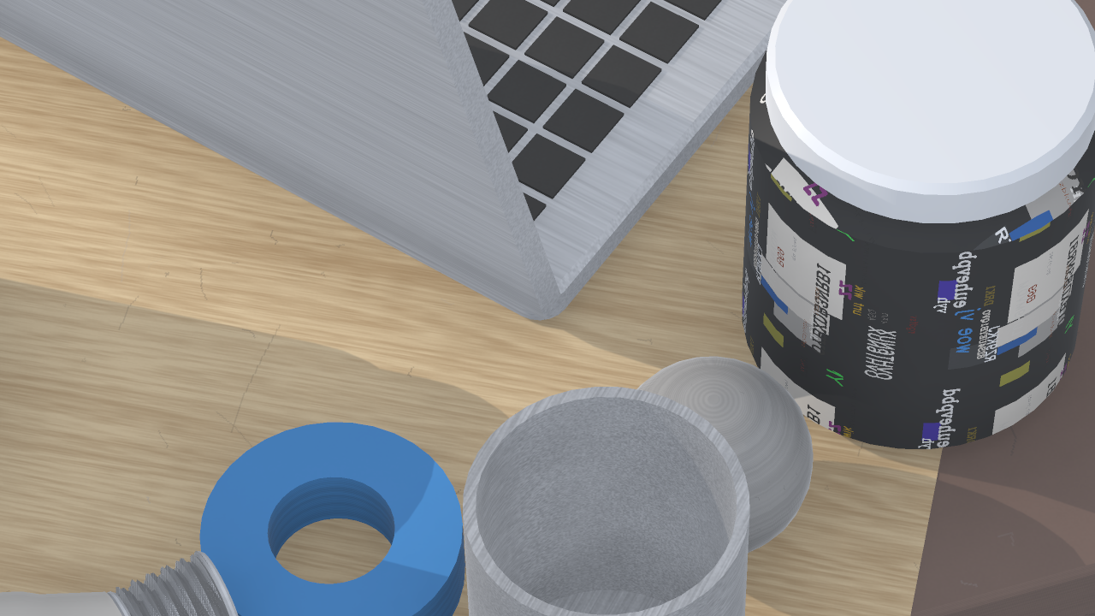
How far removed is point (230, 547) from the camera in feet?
3.116

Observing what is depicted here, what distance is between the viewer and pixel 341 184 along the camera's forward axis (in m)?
1.006

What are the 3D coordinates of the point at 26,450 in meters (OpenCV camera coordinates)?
(-0.136, 0.037, 0.991)

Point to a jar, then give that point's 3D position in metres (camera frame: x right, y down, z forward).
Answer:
(920, 211), at (0.089, -0.023, 0.906)

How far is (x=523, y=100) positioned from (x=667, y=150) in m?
0.043

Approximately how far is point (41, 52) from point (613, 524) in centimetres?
24.1

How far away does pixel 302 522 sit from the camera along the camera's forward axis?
974mm

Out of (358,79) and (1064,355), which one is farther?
(1064,355)

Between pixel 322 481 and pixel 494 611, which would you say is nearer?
pixel 494 611

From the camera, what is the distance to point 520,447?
0.894m

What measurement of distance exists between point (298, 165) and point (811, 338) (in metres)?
0.151

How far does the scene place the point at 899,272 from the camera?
0.921 m

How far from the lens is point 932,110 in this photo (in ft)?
2.996

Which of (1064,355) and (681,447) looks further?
(1064,355)

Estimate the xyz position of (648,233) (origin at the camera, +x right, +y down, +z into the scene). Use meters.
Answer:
(0.028, -0.020, 1.031)

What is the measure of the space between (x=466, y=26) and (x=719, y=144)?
0.079 m

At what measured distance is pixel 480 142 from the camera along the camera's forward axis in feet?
2.992

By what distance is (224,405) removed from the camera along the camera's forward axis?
0.999 m
